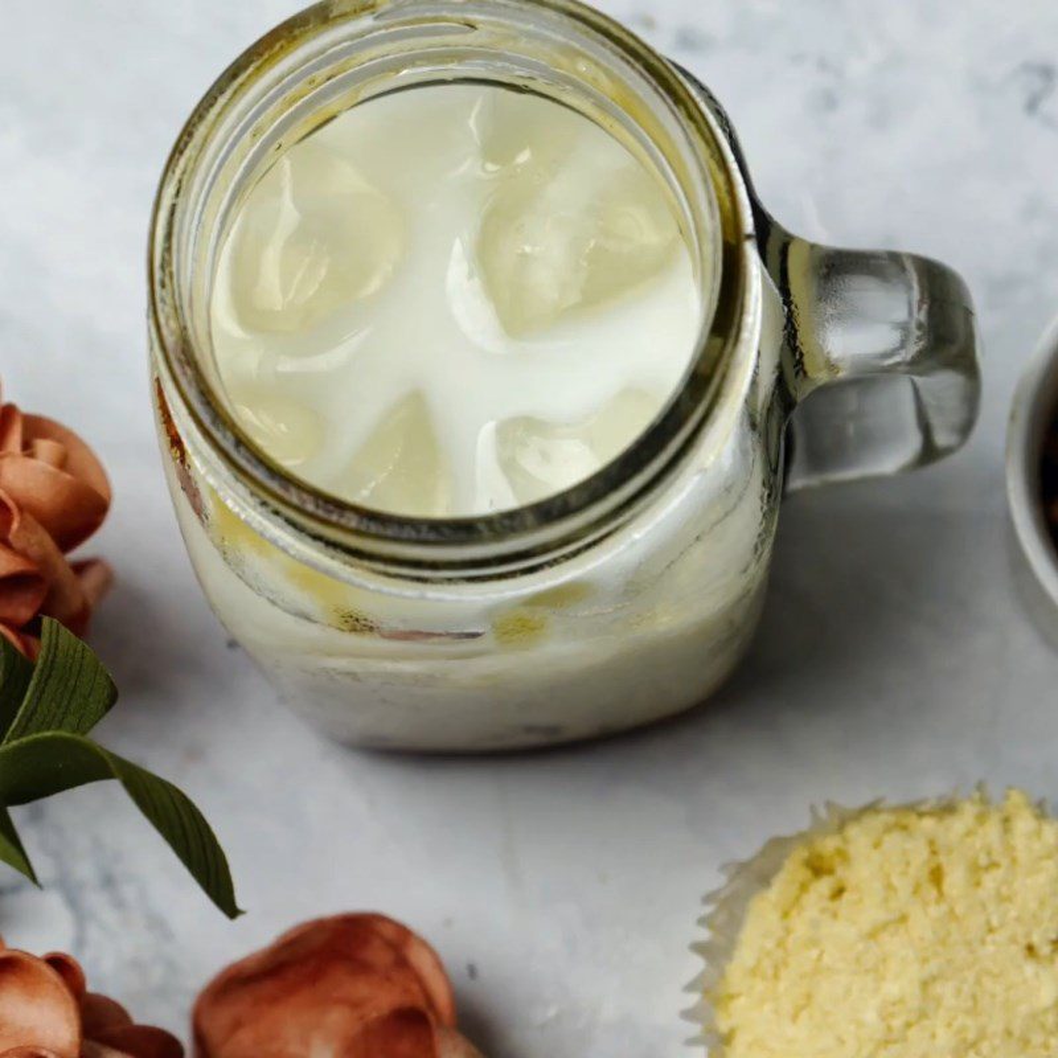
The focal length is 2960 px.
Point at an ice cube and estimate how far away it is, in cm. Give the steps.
Position in the image: (573, 236)
Edges: (491, 296), (652, 177)
Span in the image = √((652 - 491)² + (296 - 177)²) = 200 px
Actual span ≈ 2.6 cm
Depth = focal length × actual span / span in the image = 2960 × 2.6 / 200 = 38.5 cm
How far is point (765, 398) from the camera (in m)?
0.374
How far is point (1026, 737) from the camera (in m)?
0.455
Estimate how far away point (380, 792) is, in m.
0.456
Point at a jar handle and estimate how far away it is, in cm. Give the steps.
Position in the image: (872, 359)
Edges: (848, 250), (895, 472)
Span in the image = √((895 - 848)² + (472 - 250)²) = 227 px
Actual span ≈ 3.0 cm
Depth = focal length × actual span / span in the image = 2960 × 3.0 / 227 = 39.1 cm
